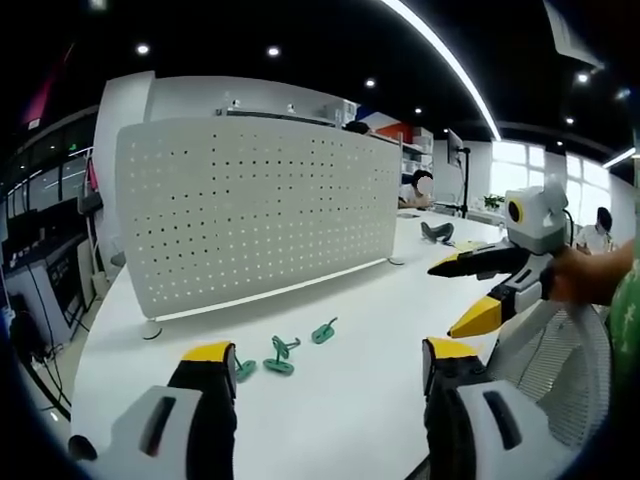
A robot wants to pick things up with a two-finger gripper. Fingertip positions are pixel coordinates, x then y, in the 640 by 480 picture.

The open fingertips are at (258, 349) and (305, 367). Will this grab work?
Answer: No

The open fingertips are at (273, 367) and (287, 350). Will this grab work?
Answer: No

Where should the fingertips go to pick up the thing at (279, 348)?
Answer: [[273, 377], [282, 339]]

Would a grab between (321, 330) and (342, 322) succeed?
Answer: No

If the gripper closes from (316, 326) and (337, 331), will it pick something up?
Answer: Yes

